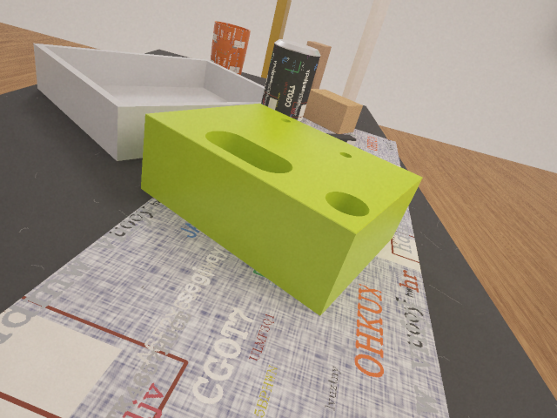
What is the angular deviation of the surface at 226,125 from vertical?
90 deg.
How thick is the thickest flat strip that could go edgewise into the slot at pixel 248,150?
4 cm.
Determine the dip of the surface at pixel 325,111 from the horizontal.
90 deg.
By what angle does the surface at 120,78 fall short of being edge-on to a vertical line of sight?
0 deg.
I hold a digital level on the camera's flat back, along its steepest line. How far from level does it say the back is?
61 deg.
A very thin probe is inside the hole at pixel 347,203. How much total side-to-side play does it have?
3 cm.
